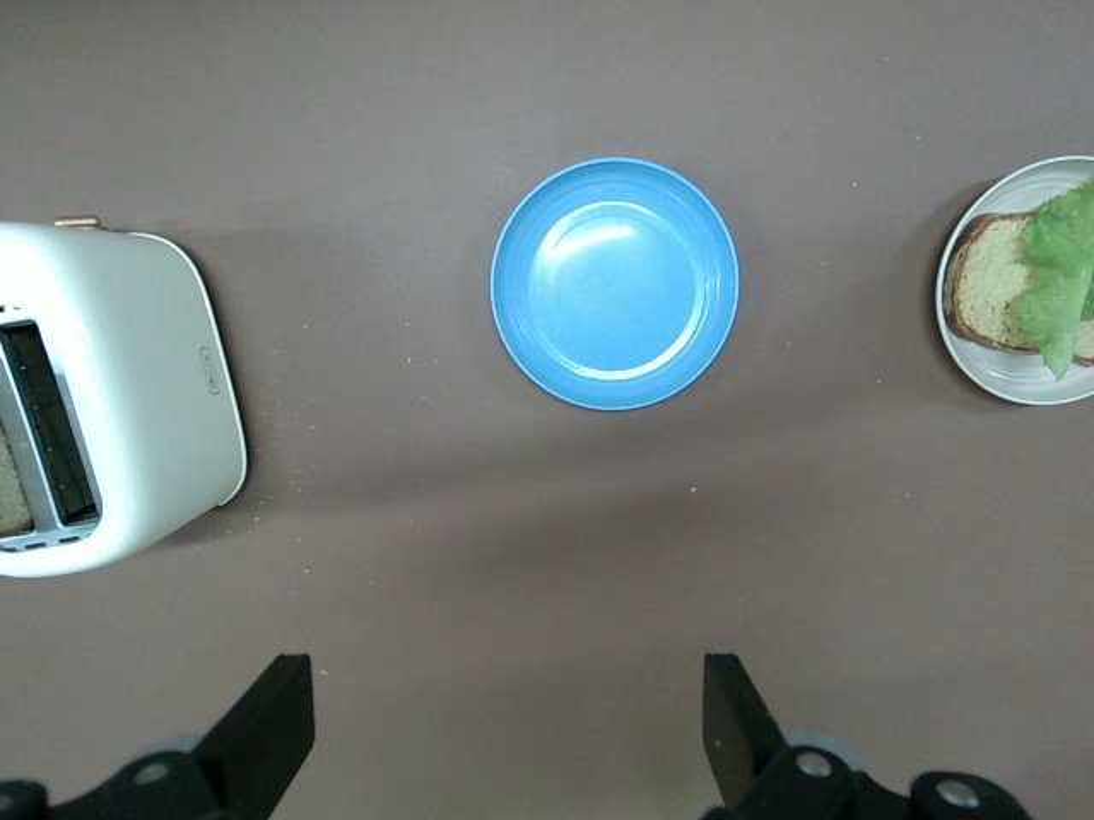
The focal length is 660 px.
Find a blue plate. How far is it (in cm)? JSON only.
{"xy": [612, 281], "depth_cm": 54.3}
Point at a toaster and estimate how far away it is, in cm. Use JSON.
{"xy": [120, 410], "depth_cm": 41.3}
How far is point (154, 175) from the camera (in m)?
0.531
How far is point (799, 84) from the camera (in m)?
0.527
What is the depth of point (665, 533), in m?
0.593
